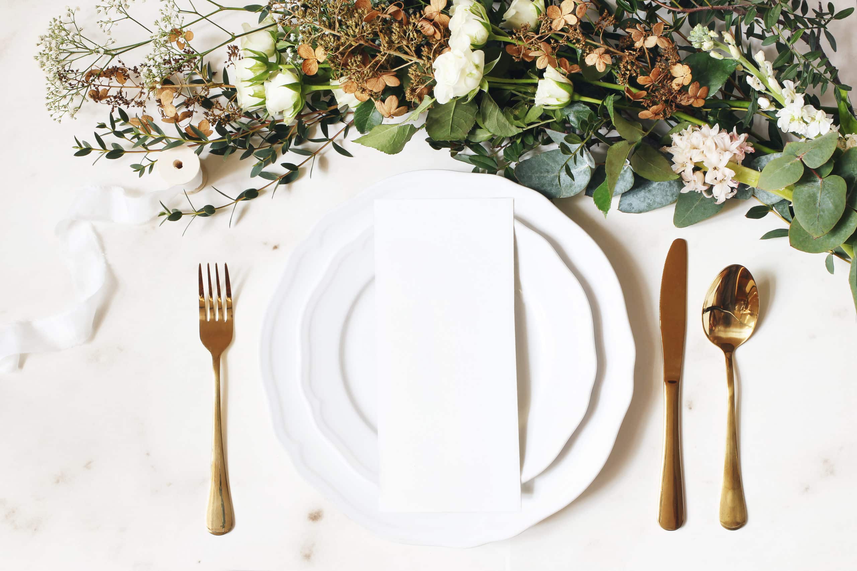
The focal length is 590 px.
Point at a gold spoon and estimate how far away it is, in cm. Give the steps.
Location: (727, 336)
Endpoints: (730, 266), (733, 528)
Apparent size = √((733 − 730)² + (528 − 266)²) = 262 px
Actual size ≈ 18.5 cm
Distance = focal length × actual size ÷ apparent size = 590 × 18.5 ÷ 262 = 41.7 cm
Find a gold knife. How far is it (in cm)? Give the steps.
Location: (673, 384)
Endpoints: (670, 528), (675, 241)
Apparent size = √((675 − 670)² + (528 − 241)²) = 287 px
Actual size ≈ 20.5 cm
Distance = focal length × actual size ÷ apparent size = 590 × 20.5 ÷ 287 = 42.1 cm
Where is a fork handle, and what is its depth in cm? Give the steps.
Location: (219, 473)
Endpoints: (216, 357), (219, 533)
Apparent size = √((219 − 216)² + (533 − 357)²) = 176 px
Actual size ≈ 13.2 cm
Distance = focal length × actual size ÷ apparent size = 590 × 13.2 ÷ 176 = 44.2 cm
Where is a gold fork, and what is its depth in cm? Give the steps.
Location: (218, 346)
Endpoints: (215, 264), (220, 533)
Apparent size = √((220 − 215)² + (533 − 264)²) = 269 px
Actual size ≈ 20.2 cm
Distance = focal length × actual size ÷ apparent size = 590 × 20.2 ÷ 269 = 44.3 cm
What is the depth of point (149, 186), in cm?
45.9
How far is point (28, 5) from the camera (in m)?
0.471
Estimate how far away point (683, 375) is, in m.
0.429
